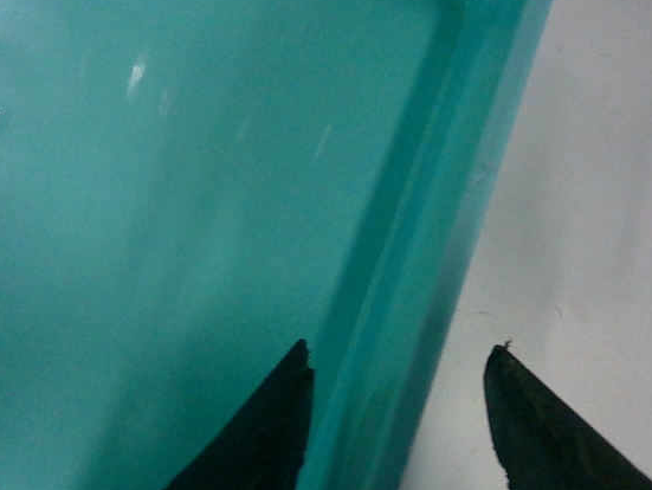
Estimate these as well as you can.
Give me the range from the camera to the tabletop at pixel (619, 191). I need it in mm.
165 millimeters.
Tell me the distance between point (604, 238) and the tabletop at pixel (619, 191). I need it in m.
0.019 meters.
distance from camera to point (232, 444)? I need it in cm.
7.2 centimeters.
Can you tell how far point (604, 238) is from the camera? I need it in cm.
16.1 centimeters.
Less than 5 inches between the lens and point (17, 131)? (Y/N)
N.
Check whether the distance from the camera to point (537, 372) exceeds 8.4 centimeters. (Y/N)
Y.
